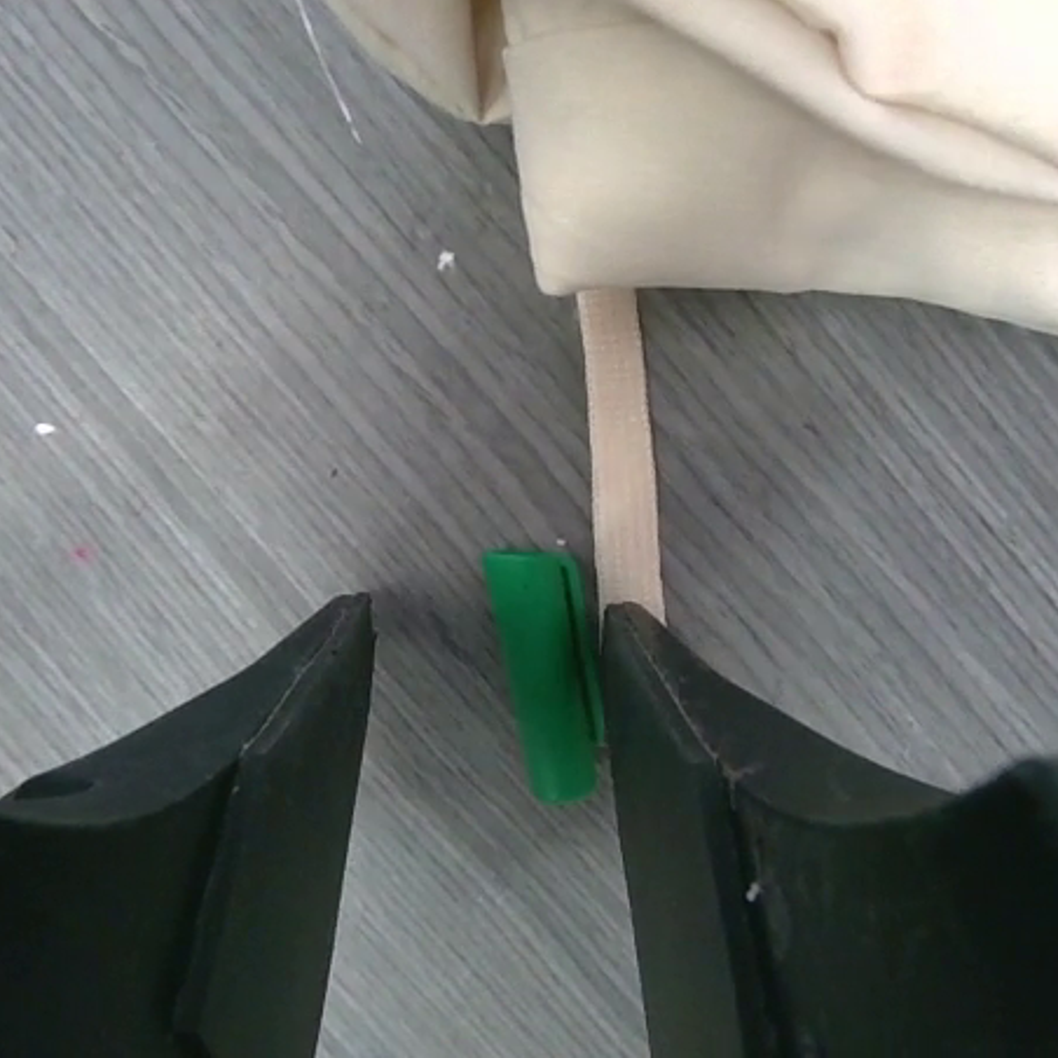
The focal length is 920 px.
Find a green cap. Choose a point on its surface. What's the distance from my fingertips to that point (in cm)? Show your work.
Where the fingertips would meet: at (484, 617), depth: about 14.9 cm
Green cap: at (539, 607), depth: about 14.9 cm
Forward = object depth - fingertip depth = 14.9 - 14.9 = 0.0 cm
Right of the fingertips: about 0.9 cm
Down from the fingertips: about -0.2 cm
Total distance = sqrt(forward^2 + right^2 + down^2) = sqrt(0.0^2 + 0.9^2 + (-0.2)^2) = 0.9 cm
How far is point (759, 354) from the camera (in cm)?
14.6
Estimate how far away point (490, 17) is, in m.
0.12
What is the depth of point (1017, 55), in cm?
9.3
